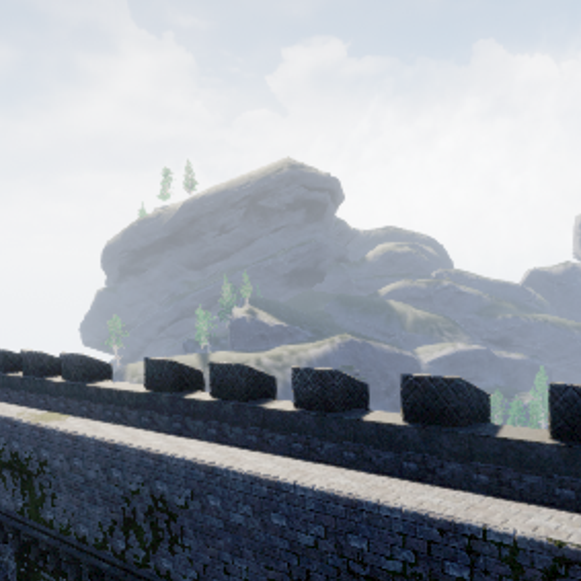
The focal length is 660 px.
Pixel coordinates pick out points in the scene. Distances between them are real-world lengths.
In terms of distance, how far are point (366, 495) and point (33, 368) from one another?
61.2 ft

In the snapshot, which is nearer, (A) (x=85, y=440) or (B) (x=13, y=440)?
(A) (x=85, y=440)

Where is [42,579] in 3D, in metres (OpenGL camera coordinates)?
(-6.53, -7.62, -16.48)

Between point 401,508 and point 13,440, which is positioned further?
point 13,440

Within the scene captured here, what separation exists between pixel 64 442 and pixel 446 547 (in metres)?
9.39

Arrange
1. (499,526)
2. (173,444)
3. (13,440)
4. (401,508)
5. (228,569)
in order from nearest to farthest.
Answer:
(499,526), (401,508), (228,569), (173,444), (13,440)

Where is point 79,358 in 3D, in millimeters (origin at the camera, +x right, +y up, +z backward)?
(-7162, -2350, -21881)

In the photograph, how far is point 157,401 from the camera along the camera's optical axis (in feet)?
60.8

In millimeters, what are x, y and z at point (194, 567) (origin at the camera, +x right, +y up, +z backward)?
(-1735, -4976, -11317)

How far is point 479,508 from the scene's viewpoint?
813 centimetres

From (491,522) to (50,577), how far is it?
12.9 metres

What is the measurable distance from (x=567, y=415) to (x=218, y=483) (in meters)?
6.02

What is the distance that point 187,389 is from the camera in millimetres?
18921

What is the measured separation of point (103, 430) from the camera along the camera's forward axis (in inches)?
551

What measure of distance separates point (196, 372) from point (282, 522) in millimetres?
9813

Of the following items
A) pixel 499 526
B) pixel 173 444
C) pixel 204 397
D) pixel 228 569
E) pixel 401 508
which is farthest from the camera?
pixel 204 397

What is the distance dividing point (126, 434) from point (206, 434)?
3.94 meters

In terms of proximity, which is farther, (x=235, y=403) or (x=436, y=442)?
(x=235, y=403)

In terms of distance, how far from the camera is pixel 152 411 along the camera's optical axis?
61.4ft

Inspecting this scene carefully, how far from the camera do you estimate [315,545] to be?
9.36 metres

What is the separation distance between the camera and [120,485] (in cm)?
1280

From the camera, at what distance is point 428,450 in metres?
12.6

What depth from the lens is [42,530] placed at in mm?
15150
